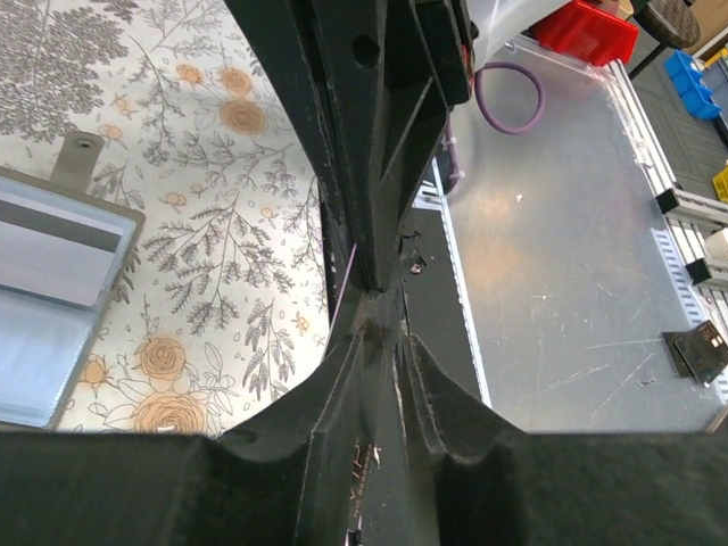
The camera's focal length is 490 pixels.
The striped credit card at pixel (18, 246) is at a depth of 29.3 cm.
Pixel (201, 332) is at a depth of 32.9 cm.
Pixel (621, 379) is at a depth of 47.4 cm.
